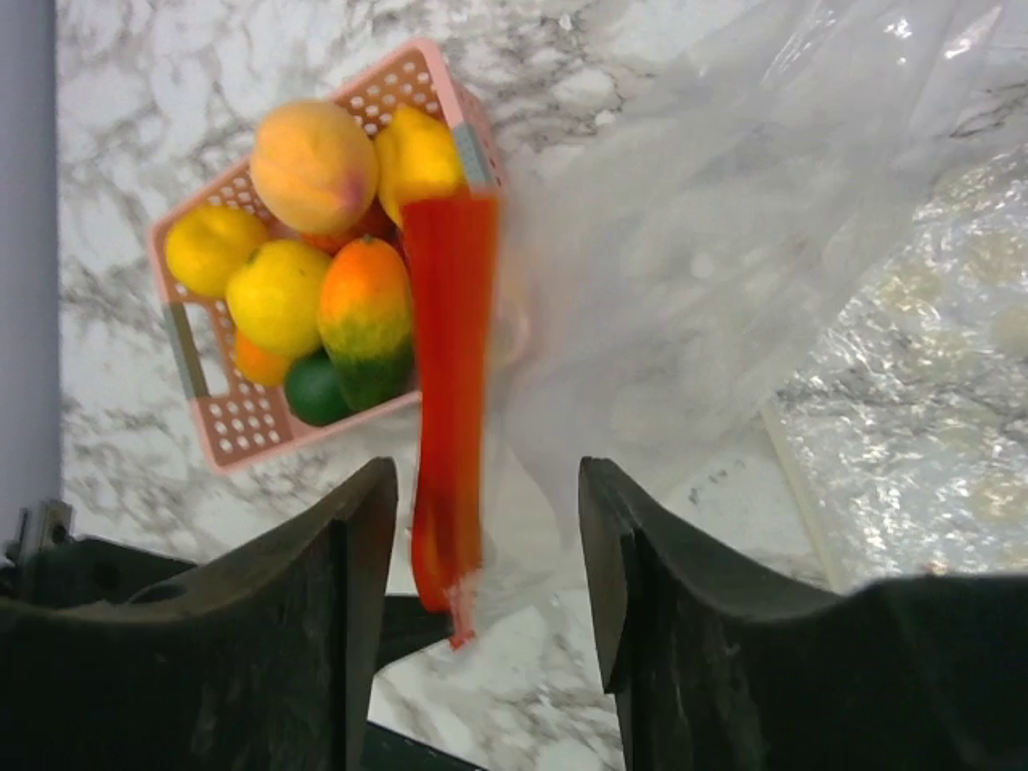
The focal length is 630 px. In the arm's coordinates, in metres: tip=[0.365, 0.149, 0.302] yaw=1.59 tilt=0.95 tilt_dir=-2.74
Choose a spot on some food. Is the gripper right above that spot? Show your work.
Food: pixel (312, 159)
Where the gripper would land: (703, 404)
Offset right in the picture ≈ -0.200 m
Offset up in the picture ≈ 0.147 m
Picture right, in the arm's axes = (cos(yaw), sin(yaw)) = (cos(1.59), sin(1.59)) = (-0.019, 1.000)
Picture up, in the arm's axes = (-sin(yaw), cos(yaw)) = (-1.000, -0.019)
Move = offset right * picture right + offset up * picture up = -0.200 * (-0.019, 1.000) + 0.147 * (-1.000, -0.019) = (-0.143, -0.203) m
Goal = tip + move = (0.365, 0.149) + (-0.143, -0.203) = (0.222, -0.054) m
Distance to move = sqrt((-0.143)^2 + (-0.203)^2) = 0.248 m
Lined up (within 0.02 m)? 0.248 >= 0.02, so no
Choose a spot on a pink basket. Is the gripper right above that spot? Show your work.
Pink basket: pixel (244, 424)
Where the gripper would land: (703, 404)
Offset right in the picture ≈ -0.356 m
Offset up in the picture ≈ -0.020 m
Picture right, in the arm's axes = (cos(yaw), sin(yaw)) = (cos(1.59), sin(1.59)) = (-0.019, 1.000)
Picture up, in the arm's axes = (-sin(yaw), cos(yaw)) = (-1.000, -0.019)
Move = offset right * picture right + offset up * picture up = -0.356 * (-0.019, 1.000) + (-0.020) * (-1.000, -0.019) = (0.027, -0.356) m
Goal = tip + move = (0.365, 0.149) + (0.027, -0.356) = (0.392, -0.207) m
Distance to move = sqrt(0.027^2 + (-0.356)^2) = 0.357 m
Lined up (within 0.02 m)? 0.357 >= 0.02, so no
